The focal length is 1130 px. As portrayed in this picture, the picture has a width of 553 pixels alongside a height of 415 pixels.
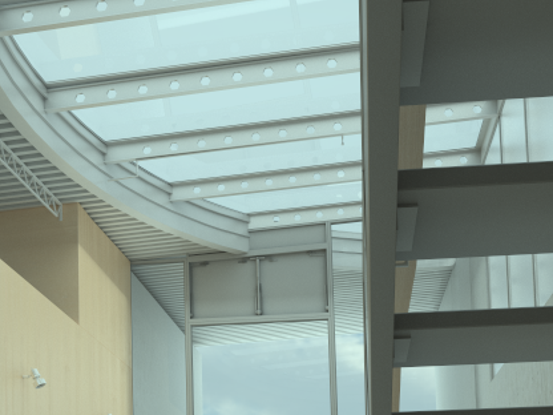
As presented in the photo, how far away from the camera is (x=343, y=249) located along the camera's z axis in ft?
52.1

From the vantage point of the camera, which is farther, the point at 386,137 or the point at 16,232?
the point at 16,232

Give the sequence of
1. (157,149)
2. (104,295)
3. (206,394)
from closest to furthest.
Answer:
(157,149) < (104,295) < (206,394)

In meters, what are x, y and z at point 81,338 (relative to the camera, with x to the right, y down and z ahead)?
(-2.22, 1.48, 12.83)

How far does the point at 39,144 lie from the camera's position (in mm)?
11148

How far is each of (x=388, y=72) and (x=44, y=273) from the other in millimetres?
11598

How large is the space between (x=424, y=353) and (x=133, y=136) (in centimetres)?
1023

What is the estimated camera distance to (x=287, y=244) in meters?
16.0

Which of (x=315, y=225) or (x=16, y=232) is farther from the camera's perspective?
(x=315, y=225)

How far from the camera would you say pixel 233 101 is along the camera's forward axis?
39.8 feet

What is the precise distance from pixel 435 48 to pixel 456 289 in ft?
45.6

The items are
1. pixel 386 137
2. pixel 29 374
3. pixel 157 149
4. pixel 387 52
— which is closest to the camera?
pixel 387 52

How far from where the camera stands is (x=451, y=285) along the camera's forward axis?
15610 mm

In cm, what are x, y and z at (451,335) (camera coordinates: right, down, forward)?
(40, 29, 260)

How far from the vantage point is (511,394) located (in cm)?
1165

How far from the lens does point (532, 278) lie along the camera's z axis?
10.4 m

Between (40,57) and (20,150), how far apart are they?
1183 mm

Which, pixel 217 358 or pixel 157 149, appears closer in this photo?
pixel 157 149

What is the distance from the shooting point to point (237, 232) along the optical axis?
51.9 feet

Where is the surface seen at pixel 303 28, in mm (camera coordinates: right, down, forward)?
(239, -1536, 10693)

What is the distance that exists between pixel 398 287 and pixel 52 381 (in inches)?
309

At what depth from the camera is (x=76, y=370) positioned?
12.4 meters

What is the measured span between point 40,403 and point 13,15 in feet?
11.9
